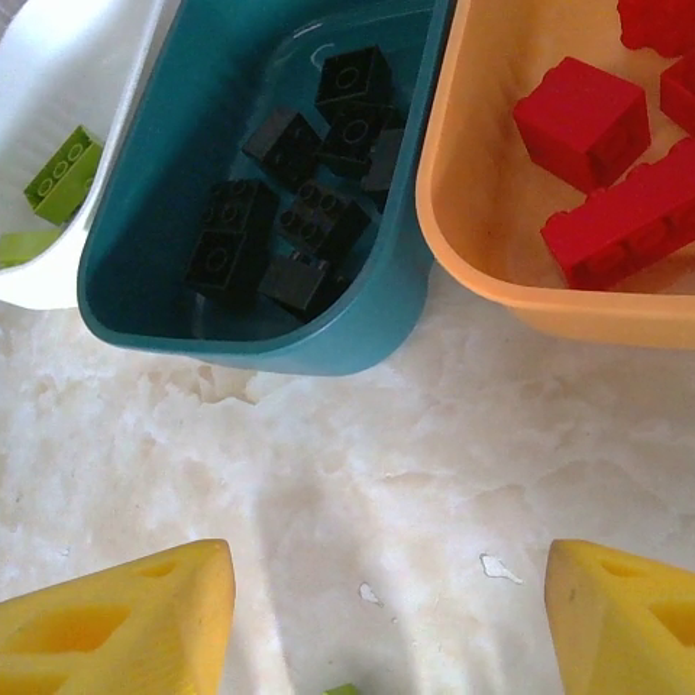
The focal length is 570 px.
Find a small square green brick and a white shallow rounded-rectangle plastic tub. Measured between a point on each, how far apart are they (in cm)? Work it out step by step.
Small square green brick: pixel (60, 187), depth ≈ 37.9 cm
White shallow rounded-rectangle plastic tub: pixel (73, 61), depth ≈ 43.1 cm
Difference in the image plane ≈ 11.4 cm
Depth difference = 43.1 - 37.9 = 5.2 cm
Total distance = √(difference in the image plane² + depth difference²) = √(11.4² + 5.2²) = 12.5 cm
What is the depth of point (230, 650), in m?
0.239
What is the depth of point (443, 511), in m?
0.221
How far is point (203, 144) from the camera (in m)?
0.316
